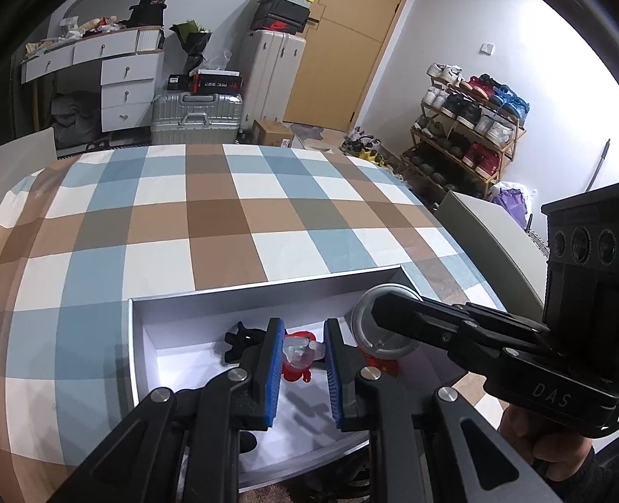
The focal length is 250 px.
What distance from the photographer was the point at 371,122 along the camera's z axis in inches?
84.41

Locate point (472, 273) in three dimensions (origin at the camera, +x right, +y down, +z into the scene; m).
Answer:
(0.265, 0.032, 0.347)

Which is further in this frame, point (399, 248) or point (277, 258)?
point (399, 248)

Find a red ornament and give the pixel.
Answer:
(299, 376)

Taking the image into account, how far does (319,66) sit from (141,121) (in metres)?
1.450

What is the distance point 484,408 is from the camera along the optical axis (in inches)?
6.96

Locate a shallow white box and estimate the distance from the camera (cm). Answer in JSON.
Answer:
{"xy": [262, 290], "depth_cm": 13.8}

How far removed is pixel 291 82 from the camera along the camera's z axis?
129.6cm

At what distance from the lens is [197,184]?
290mm

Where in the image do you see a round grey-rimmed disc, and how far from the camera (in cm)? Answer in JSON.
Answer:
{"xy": [369, 333], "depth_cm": 12.4}

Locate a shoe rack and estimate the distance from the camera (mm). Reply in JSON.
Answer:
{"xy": [467, 140], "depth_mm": 1195}

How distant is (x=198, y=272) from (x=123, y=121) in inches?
59.66

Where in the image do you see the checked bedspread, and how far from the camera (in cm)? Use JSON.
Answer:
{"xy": [204, 214], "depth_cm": 25.6}

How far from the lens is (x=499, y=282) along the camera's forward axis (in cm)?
35.0

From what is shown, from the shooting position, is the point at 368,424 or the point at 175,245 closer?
the point at 368,424

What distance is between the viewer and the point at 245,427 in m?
0.063

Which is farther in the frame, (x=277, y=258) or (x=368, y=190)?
(x=368, y=190)

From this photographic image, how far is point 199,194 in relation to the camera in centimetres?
27.6

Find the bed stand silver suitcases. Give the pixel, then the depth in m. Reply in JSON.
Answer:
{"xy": [196, 117], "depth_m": 1.053}

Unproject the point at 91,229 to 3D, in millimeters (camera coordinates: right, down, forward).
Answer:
(-224, -27, 189)

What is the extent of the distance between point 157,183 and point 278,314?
0.786ft

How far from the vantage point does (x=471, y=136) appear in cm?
119.4

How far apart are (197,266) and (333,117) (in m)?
2.337
